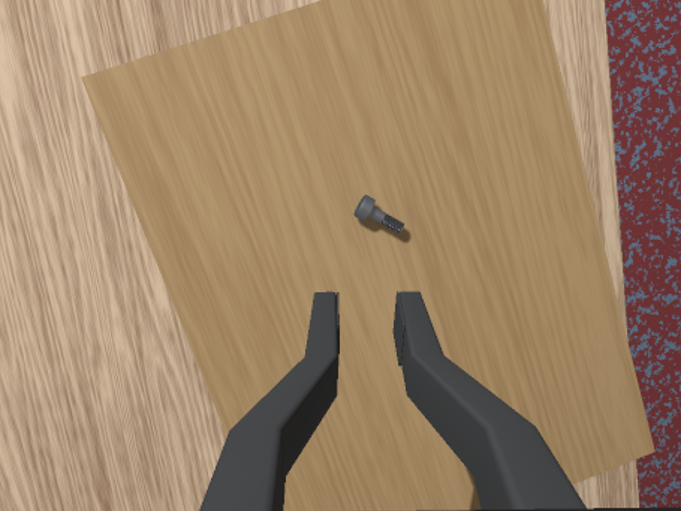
Say the depth of the bolt at pixel x=376, y=215. Answer in cm. Roughly is fine. Leave out the unit.
31
How much distance separates the camera from the spot at x=90, y=251? Answer in cm. Roughly is fine. Leave out the unit.
30
I'd like the distance from the camera to the spot at x=398, y=451. Answer in cm. Roughly is fine. Leave out the unit.
34
Please estimate how far the bolt at pixel x=376, y=215 lies from the spot at x=90, y=251. Answer in cm. Roughly is fine. Leave out the unit.
18
need distance the spot at x=343, y=354 to the spot at x=216, y=254
Answer in cm. Roughly is fine. Leave out the unit.
10
how far away is the spot at x=285, y=369 from the spot at x=398, y=451
Answer in cm. Roughly is fine. Leave out the unit.
10
How far do you reckon the spot at x=56, y=38 is from the spot at x=488, y=44? Answer in cm. Roughly is fine. Leave out the unit.
26
